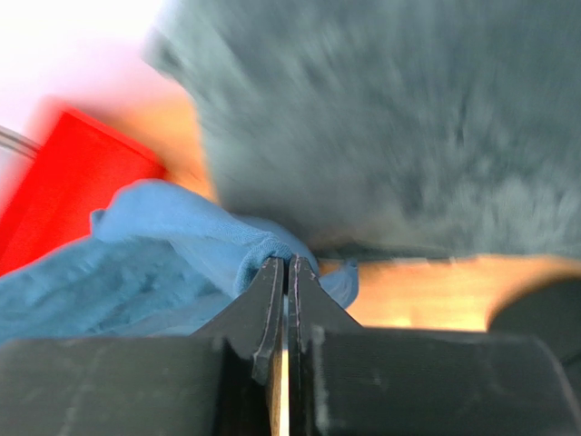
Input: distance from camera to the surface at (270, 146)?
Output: Roughly 44.1 cm from the viewpoint.
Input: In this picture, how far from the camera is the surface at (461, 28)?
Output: The surface at (461, 28) sits about 36.6 cm away.
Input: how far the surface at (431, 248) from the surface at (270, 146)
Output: 23.6 cm
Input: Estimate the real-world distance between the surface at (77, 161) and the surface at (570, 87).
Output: My estimate is 80.8 cm.
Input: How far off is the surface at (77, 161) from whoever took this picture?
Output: Close to 78.3 cm.
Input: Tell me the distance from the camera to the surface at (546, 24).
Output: 34.7 cm, roughly.
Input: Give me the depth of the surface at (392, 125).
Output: I'd estimate 39.7 cm.
